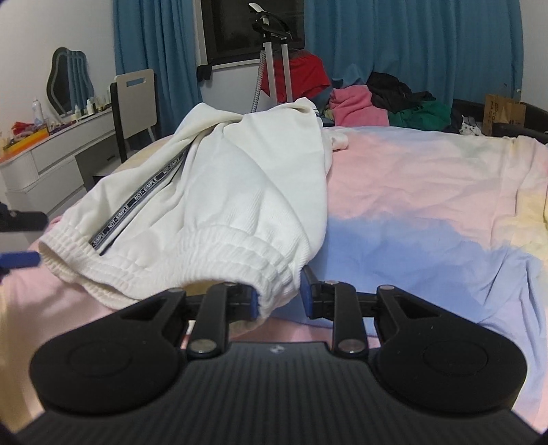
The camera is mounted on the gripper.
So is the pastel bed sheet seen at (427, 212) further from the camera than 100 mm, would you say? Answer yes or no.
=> yes
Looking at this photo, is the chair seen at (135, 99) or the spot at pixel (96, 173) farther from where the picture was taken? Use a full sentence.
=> Of the chair seen at (135, 99) and the spot at pixel (96, 173), the one farther from the camera is the spot at pixel (96, 173).
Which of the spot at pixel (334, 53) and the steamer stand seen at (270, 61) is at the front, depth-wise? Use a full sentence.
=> Of the spot at pixel (334, 53) and the steamer stand seen at (270, 61), the lower depth value goes to the steamer stand seen at (270, 61).
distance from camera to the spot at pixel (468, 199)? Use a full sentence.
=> Relative to the camera, the spot at pixel (468, 199) sits at a depth of 344 mm.
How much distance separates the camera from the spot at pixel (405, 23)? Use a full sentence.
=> The range from the camera to the spot at pixel (405, 23) is 1103 mm.
